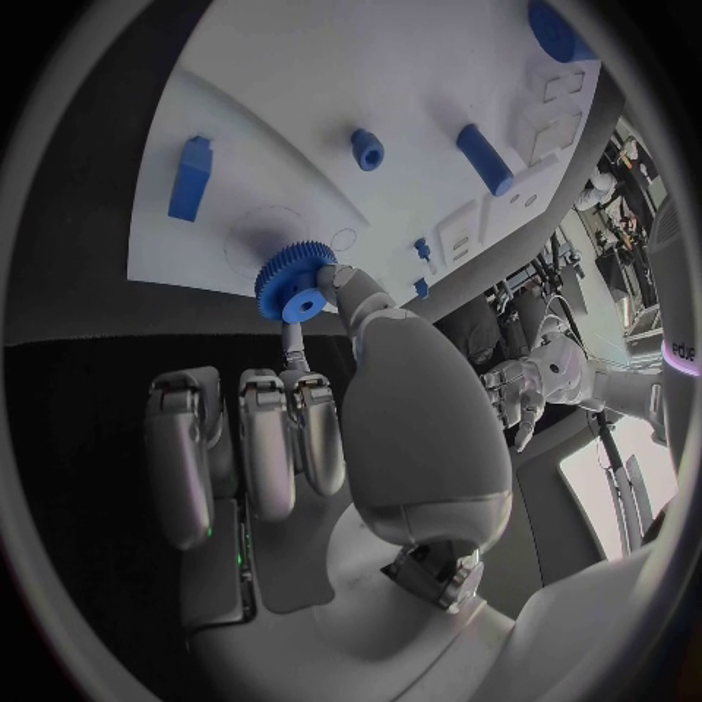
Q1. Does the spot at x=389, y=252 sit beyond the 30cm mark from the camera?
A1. no

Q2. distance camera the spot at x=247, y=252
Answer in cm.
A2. about 11.8cm

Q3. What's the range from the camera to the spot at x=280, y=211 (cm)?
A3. about 10.3cm

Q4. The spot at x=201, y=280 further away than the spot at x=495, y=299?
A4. no

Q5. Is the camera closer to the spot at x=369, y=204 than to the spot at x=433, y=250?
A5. yes

